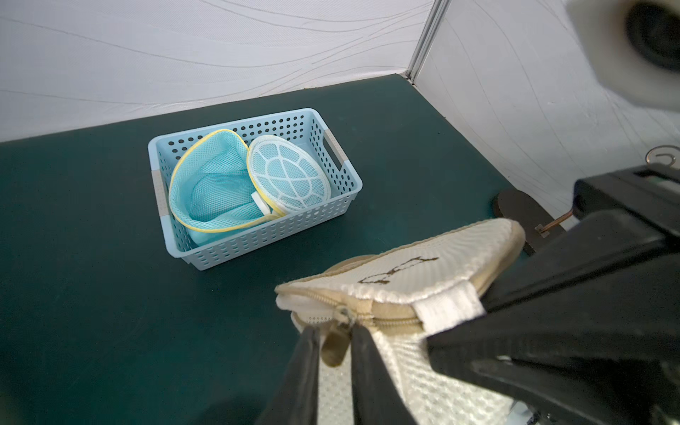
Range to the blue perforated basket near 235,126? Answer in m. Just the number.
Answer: 0.433
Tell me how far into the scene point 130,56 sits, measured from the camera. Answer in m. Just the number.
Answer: 0.440
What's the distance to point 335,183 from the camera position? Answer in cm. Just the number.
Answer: 47.5
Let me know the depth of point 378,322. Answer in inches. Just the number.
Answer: 3.8
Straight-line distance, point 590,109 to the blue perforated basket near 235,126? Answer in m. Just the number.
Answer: 0.706
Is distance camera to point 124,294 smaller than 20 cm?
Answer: No.
